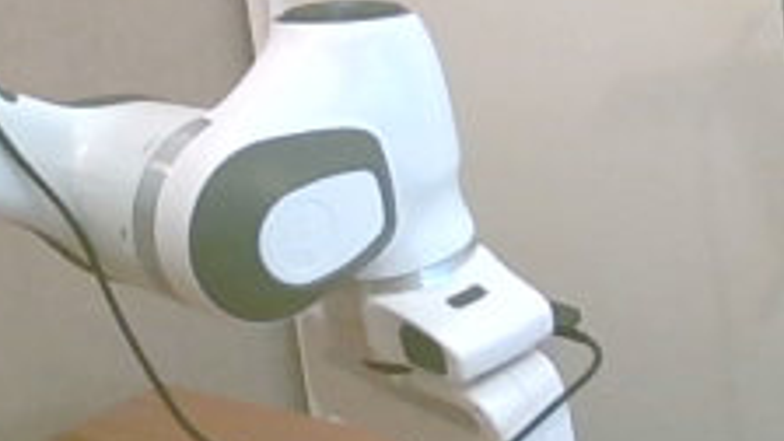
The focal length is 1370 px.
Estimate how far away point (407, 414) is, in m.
0.741
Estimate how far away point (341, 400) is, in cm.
80.1
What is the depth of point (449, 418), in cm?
70.6
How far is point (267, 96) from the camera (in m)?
0.628
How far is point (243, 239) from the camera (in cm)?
59.8
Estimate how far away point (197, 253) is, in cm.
60.0
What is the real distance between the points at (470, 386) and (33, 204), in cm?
23.0
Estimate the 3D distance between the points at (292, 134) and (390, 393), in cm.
19.2
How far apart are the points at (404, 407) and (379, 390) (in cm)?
2.2
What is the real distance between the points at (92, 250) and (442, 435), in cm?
20.4
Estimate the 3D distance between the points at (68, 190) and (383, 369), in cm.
18.6
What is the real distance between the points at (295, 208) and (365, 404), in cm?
20.3
